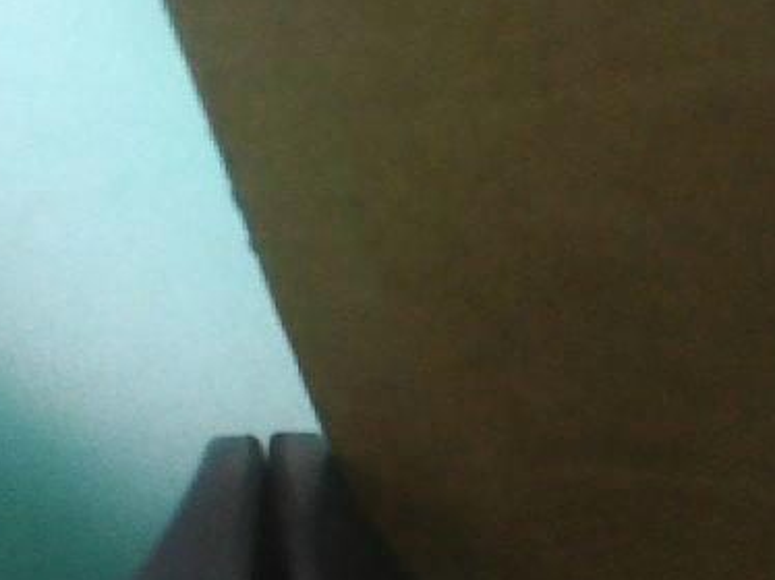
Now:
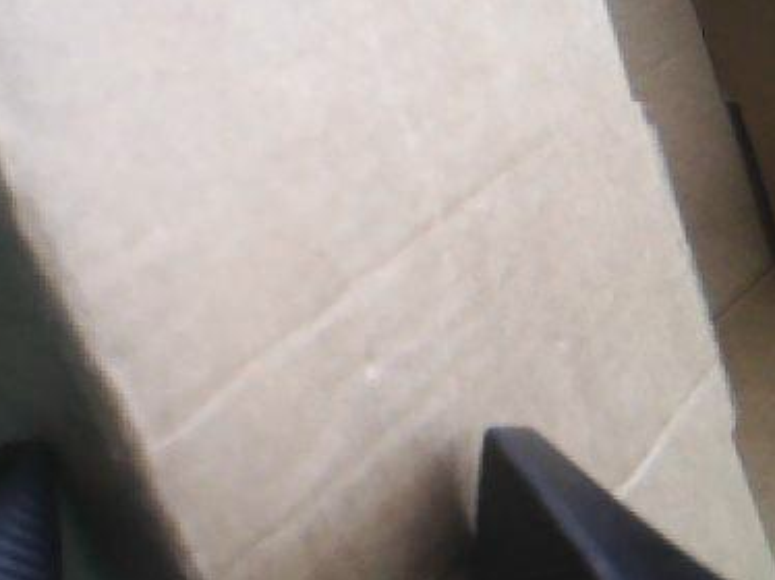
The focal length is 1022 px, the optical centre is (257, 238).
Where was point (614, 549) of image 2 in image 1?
on the gripper
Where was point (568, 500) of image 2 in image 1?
on the gripper
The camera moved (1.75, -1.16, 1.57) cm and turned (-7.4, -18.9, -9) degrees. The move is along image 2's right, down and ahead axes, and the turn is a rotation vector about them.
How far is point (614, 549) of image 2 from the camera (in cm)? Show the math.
Same point in image 1: it moves with the camera, so can't triangulate
Estimated depth: about 8.8 cm
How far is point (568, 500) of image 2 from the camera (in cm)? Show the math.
Same point in image 1: it moves with the camera, so can't triangulate
Estimated depth: about 9.6 cm
